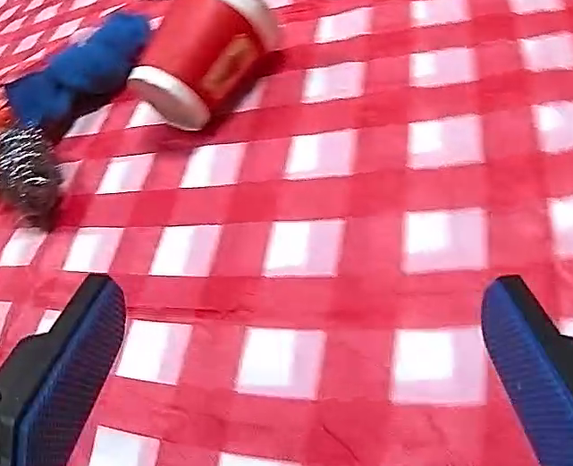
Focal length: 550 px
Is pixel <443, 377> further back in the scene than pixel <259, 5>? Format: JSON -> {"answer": false}
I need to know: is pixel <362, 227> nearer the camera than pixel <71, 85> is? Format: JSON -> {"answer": true}
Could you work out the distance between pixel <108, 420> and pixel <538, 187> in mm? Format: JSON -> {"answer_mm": 212}
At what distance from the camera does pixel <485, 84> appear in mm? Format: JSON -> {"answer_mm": 260}
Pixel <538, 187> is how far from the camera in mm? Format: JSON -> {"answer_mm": 216}
